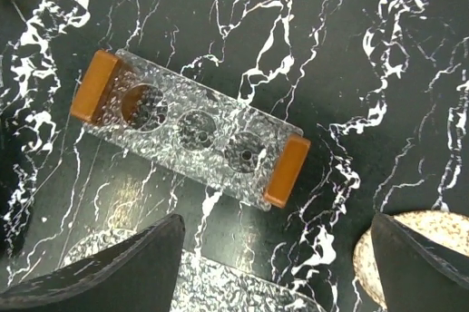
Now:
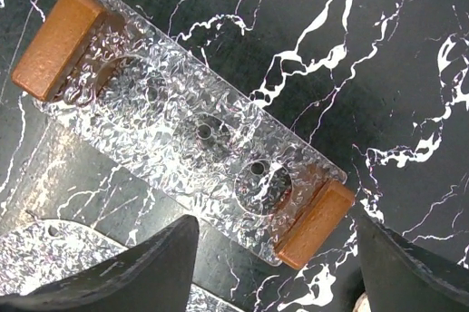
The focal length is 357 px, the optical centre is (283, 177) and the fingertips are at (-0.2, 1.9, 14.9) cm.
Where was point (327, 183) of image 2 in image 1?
[288, 138]
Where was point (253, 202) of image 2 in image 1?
[240, 165]
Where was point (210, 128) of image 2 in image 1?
[199, 119]
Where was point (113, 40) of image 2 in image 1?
[128, 77]
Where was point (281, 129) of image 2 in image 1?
[248, 108]
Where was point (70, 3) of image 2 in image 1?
[98, 59]
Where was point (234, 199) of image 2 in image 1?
[226, 166]
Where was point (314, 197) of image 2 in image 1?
[282, 150]
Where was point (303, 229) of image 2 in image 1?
[278, 174]
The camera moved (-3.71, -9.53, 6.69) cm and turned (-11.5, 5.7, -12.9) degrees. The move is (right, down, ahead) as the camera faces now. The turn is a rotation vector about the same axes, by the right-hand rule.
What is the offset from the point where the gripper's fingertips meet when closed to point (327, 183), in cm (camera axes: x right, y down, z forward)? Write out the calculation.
In image 1: (288, 138)
Lens distortion: small
With the camera's turn undone = (288, 138) rotated by (11.5, -5.7, 12.9) degrees = (269, 61)
Disparity in y = 61 - 183 = -122 px
Pixels from centre = 61 - 177 = -116 px
Depth = (focal length * move down - pixels from centre * move ahead) / disparity = (357 * (-9.53) - (-116) * 6.69) / (-122) = (-3402.21 - (-776.04)) / (-122) = -2626.17 / (-122) = 21.5 cm
Right of the camera = (x - centre x) * depth / focal length = (327 - 283) * 21.5 / 357 = 2.6 cm
Down from the camera = (y - centre y) * depth / focal length = (183 - 177) * 21.5 / 357 = 0.4 cm
Offset = (right, down, depth) - fingertips = (2.6, 0.4, 21.5) - (-0.2, 1.9, 14.9) = (2.8, -1.5, 6.6) cm
If I closed now, would that point be between the fingertips? no
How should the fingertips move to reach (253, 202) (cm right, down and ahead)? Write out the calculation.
In image 1: (240, 165)
Lens distortion: small
With the camera's turn undone = (240, 165) rotated by (11.5, -5.7, 12.9) degrees = (214, 77)
Disparity in y = 77 - 202 = -125 px
Pixels from centre = 77 - 177 = -100 px
Depth = (focal length * move down - pixels from centre * move ahead) / disparity = (357 * (-9.53) - (-100) * 6.69) / (-125) = (-3402.21 - (-669)) / (-125) = -2733.21 / (-125) = 21.9 cm
Right of the camera = (x - centre x) * depth / focal length = (253 - 283) * 21.9 / 357 = -1.8 cm
Down from the camera = (y - centre y) * depth / focal length = (202 - 177) * 21.9 / 357 = 1.5 cm
Offset = (right, down, depth) - fingertips = (-1.8, 1.5, 21.9) - (-0.2, 1.9, 14.9) = (-1.6, -0.4, 7.0) cm
If I closed now, would that point be between the fingertips? no
